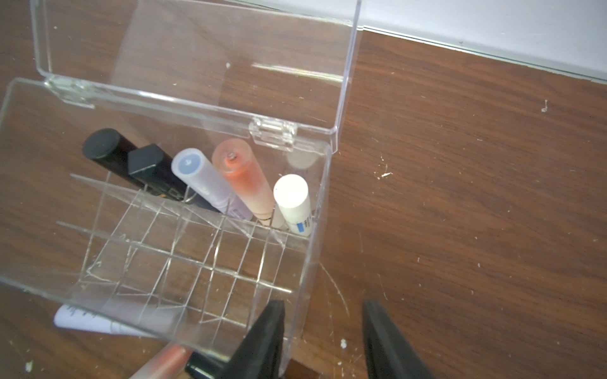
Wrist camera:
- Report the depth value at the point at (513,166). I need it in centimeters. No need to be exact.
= 21
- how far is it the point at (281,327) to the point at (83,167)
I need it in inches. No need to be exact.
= 11
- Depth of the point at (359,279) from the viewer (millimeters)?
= 171
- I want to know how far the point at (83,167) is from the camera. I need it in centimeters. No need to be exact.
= 22
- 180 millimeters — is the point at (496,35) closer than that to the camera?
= Nope.
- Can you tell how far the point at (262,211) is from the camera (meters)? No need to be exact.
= 0.16
